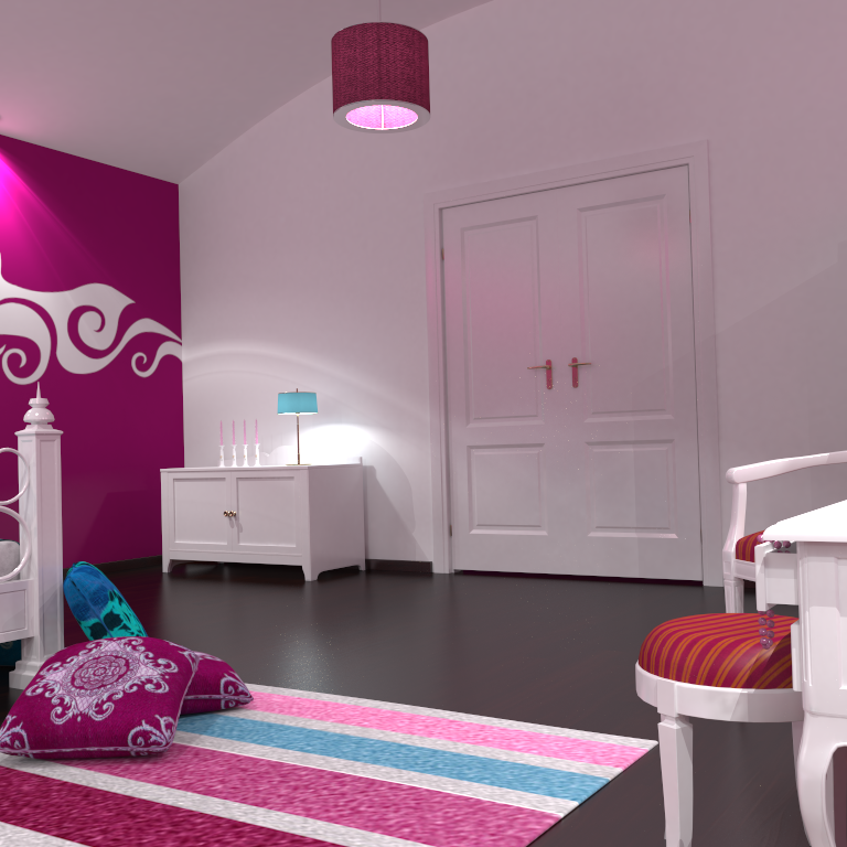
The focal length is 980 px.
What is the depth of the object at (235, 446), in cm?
583.4
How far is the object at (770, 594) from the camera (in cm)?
120.3
